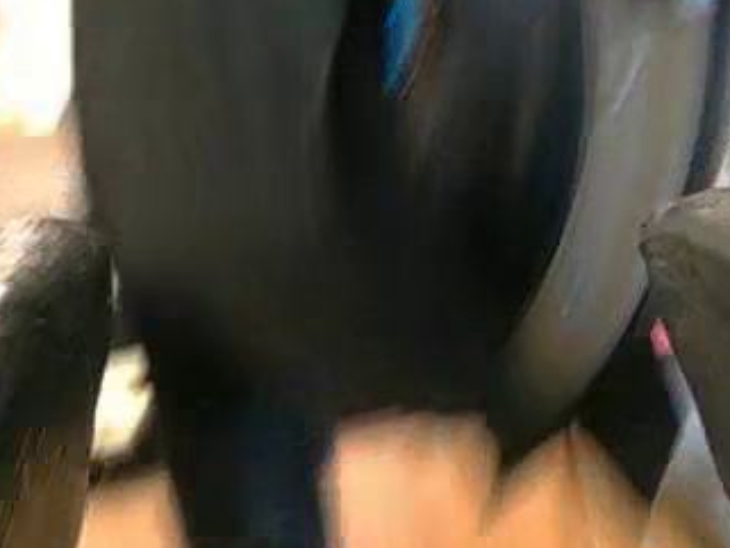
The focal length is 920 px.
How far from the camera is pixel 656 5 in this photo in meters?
0.313

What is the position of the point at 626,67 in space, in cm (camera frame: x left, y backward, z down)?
(-9.1, -32.0, -7.2)

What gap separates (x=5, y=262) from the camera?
76mm

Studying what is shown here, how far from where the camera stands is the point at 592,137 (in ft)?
1.080

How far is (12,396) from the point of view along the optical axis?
6.5 cm

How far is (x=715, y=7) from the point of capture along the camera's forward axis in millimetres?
307

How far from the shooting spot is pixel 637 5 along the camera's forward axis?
315 millimetres

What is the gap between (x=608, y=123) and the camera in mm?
326

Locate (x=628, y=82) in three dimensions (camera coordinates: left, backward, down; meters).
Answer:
(-0.092, -0.321, -0.066)

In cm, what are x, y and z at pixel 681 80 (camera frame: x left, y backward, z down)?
(-10.7, -31.3, -6.6)

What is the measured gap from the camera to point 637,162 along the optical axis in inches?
12.73

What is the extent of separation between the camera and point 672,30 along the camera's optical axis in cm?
31.2
